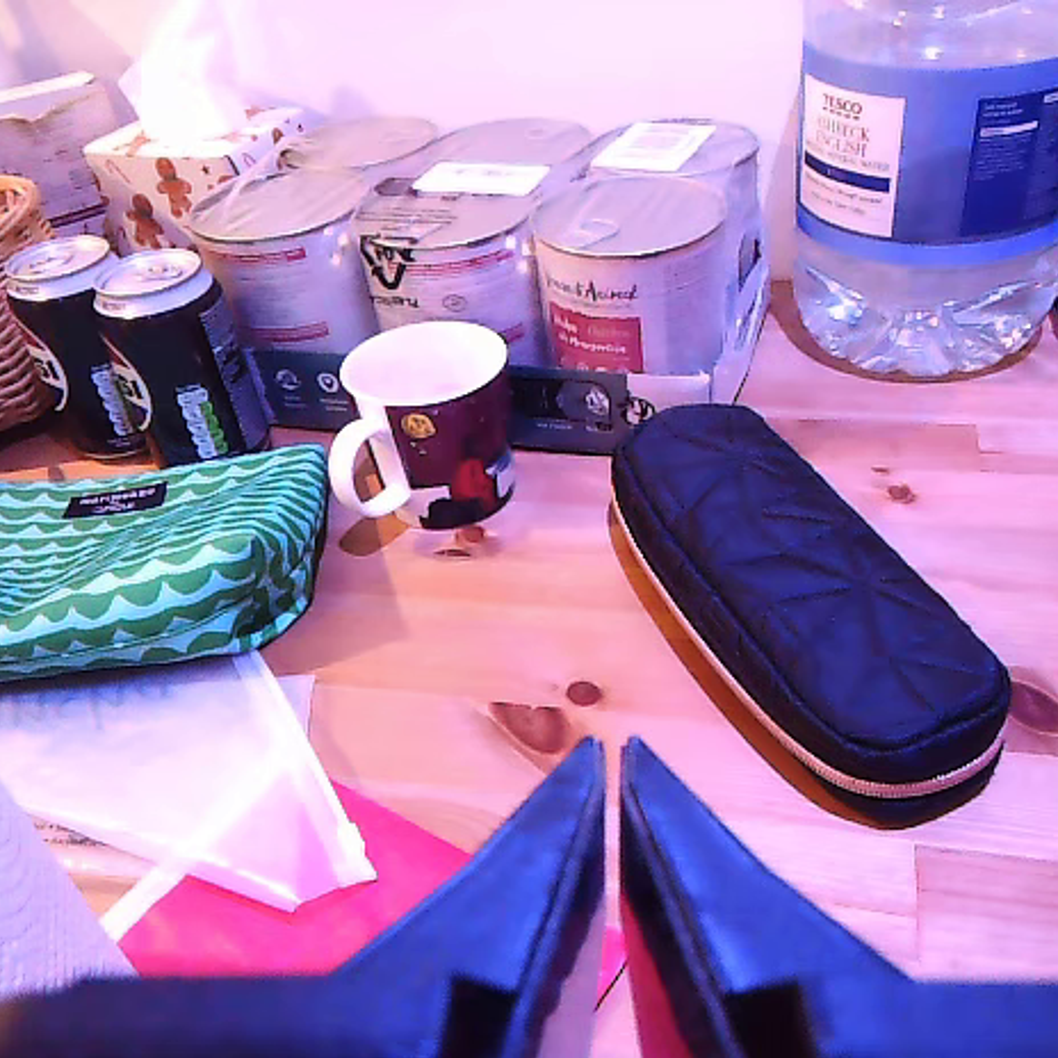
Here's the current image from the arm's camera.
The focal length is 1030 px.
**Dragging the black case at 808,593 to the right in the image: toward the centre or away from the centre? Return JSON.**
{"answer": "away from the centre"}

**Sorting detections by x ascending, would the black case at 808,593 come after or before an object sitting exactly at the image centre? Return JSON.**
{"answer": "after"}

